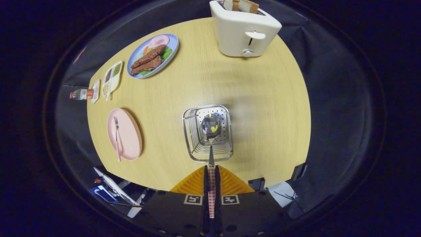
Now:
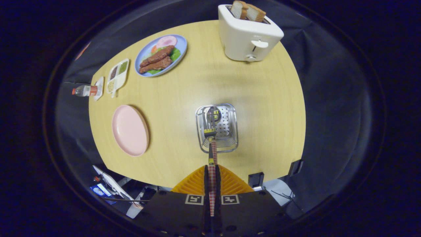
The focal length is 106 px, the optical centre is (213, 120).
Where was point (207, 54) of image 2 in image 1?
[200, 52]
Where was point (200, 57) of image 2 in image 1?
[193, 55]
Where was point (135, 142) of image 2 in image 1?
[129, 146]
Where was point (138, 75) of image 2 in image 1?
[130, 77]
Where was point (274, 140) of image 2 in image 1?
[276, 143]
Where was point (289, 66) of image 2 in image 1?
[290, 62]
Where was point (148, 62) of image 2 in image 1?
[139, 63]
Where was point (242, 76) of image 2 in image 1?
[239, 73]
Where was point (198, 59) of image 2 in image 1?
[190, 57]
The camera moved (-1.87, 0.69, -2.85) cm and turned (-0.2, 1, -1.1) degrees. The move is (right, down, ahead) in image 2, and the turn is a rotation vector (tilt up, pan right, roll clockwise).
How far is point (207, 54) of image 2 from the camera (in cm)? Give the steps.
In image 1: (200, 52)
Lens distortion: too large to triangulate
Estimated depth ≈ 26.9 cm
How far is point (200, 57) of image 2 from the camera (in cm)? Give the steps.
In image 1: (193, 55)
Lens distortion: too large to triangulate
Estimated depth ≈ 27.2 cm
